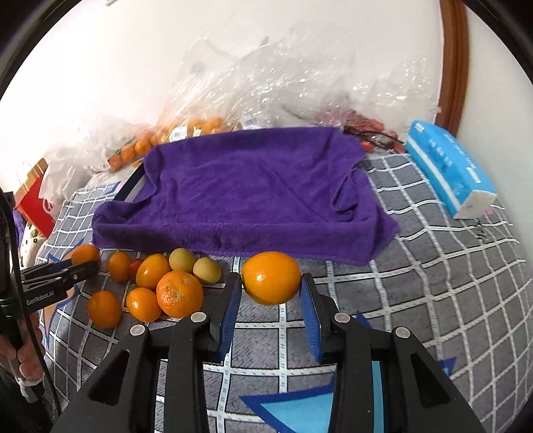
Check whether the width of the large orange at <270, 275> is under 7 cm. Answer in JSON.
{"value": true}
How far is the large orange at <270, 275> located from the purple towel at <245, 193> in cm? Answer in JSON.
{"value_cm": 16.1}
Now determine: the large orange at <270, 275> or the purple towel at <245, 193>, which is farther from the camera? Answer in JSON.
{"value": "purple towel"}
